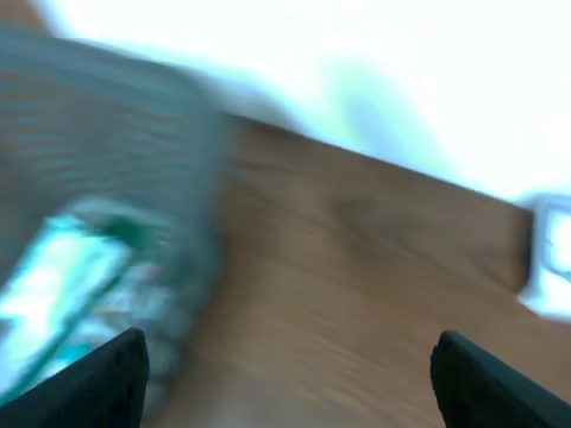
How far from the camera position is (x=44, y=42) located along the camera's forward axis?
31.4cm

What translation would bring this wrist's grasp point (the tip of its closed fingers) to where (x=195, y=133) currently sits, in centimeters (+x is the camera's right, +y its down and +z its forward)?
(-7.6, -10.2, 23.3)

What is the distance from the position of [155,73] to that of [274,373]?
0.355 metres

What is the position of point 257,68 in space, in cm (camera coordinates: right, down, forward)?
(-3.9, -20.5, 54.4)

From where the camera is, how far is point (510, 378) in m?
0.068

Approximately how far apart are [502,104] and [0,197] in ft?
1.871

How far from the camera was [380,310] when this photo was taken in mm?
498

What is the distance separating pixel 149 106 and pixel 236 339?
0.298 m

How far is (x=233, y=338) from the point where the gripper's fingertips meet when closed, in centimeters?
41.1

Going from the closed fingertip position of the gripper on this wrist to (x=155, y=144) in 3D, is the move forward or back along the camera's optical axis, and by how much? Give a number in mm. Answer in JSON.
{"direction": "forward", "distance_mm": 270}

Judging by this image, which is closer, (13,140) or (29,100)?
(29,100)

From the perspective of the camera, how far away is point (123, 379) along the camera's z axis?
0.085 m

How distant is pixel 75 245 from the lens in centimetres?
48.6

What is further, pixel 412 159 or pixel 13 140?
pixel 412 159

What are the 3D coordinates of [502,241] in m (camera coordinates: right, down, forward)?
(0.307, 0.040, 0.542)

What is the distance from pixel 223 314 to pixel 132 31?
0.437m

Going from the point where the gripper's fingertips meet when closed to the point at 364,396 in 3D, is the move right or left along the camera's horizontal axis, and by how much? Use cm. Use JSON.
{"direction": "right", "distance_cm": 9.4}

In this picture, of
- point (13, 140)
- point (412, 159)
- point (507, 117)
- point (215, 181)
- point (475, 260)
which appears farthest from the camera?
point (412, 159)

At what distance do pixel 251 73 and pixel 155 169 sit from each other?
232 millimetres

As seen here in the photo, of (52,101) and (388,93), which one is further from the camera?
(388,93)

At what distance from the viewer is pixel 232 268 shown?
52.3 cm

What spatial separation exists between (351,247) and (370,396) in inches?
7.43

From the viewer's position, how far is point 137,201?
50.2 cm

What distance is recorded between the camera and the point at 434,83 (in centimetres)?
45.4

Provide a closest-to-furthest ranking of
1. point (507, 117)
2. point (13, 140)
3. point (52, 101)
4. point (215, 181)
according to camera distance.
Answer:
point (215, 181)
point (52, 101)
point (13, 140)
point (507, 117)

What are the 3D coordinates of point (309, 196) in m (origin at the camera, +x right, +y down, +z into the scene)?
(0.036, -0.025, 0.574)

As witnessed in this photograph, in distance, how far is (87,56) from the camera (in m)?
0.309
